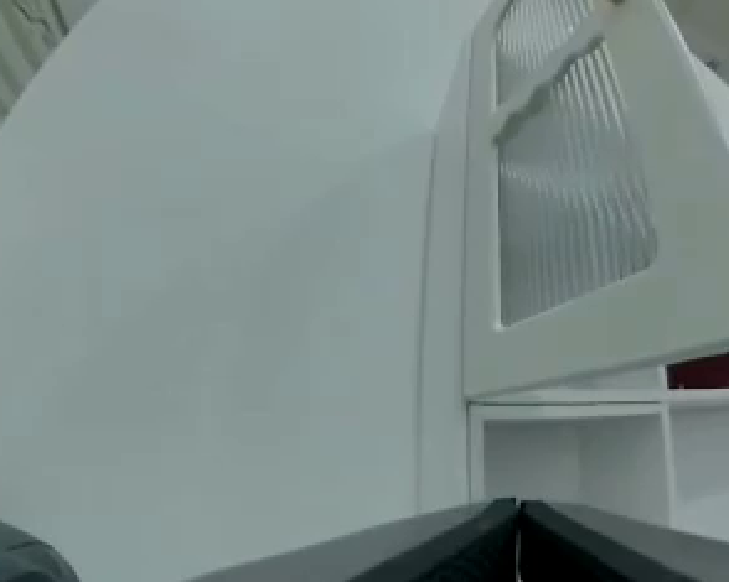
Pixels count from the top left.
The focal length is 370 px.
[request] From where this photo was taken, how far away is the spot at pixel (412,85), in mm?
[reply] 903
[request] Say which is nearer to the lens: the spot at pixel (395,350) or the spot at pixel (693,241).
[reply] spot at pixel (693,241)
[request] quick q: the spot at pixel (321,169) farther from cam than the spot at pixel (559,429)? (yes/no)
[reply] Yes
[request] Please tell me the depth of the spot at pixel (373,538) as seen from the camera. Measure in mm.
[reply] 84
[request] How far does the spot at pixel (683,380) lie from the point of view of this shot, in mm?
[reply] 549
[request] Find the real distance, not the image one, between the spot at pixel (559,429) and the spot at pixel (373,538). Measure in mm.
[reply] 625
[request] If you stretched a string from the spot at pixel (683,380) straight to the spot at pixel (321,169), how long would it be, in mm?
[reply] 870
